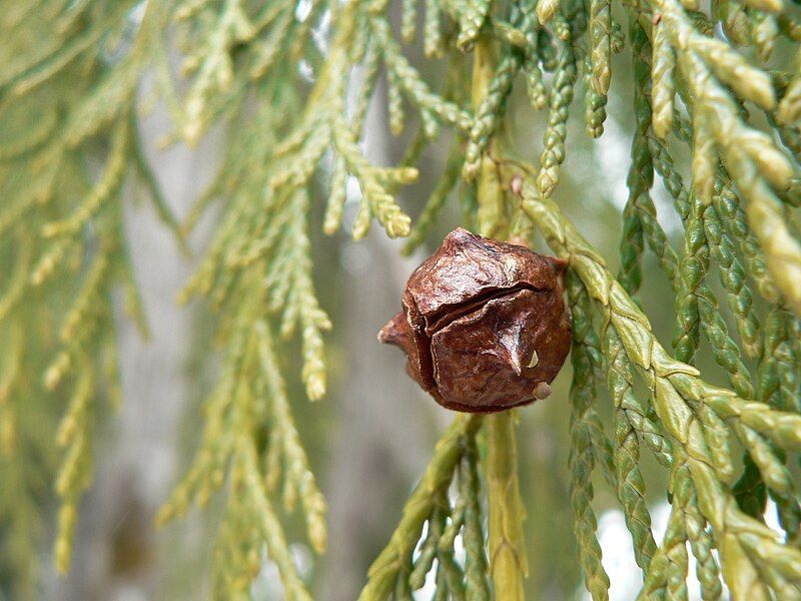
[request] narrower than 2.3 cm, the brown seed cone? Yes or no?
[reply] Yes.
[request] Find the distance between the brown seed cone and the camera. Measure in cm. Reply in plain English.
[reply] Around 7 cm.
